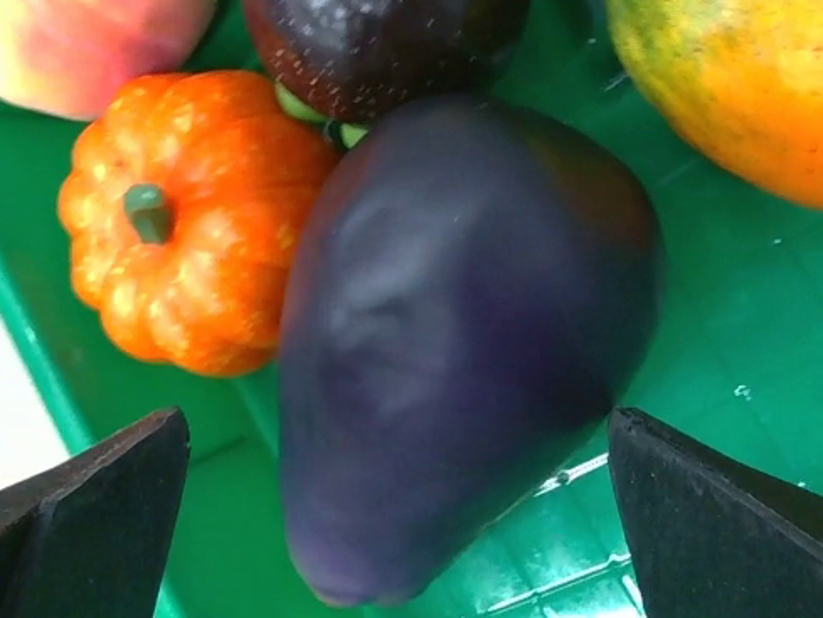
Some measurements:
The separation between the fingertips and the pumpkin @ (197,174) measures 3 inches.
Measured against the claw, the purple eggplant @ (480,271) lies right.
The camera is separated from the purple eggplant @ (480,271) by 5 inches.
